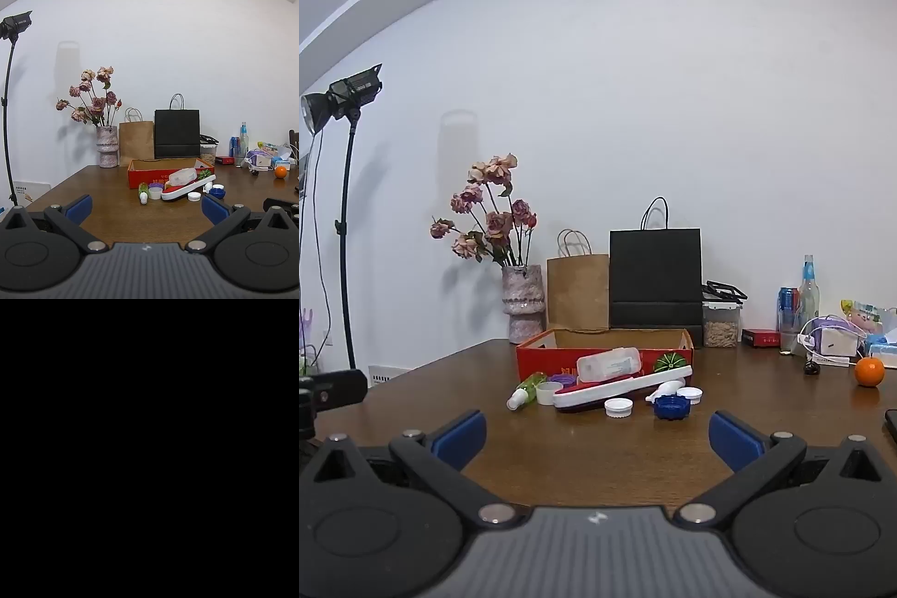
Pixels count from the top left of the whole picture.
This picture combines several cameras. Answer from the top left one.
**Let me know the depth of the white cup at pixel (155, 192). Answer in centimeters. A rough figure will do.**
51

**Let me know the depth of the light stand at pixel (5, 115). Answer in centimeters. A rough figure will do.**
71

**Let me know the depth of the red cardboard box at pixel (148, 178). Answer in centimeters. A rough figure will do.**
61

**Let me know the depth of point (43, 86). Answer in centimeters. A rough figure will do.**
102

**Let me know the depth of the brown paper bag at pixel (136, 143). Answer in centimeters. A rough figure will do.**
99

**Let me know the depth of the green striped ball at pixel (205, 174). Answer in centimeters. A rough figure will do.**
62

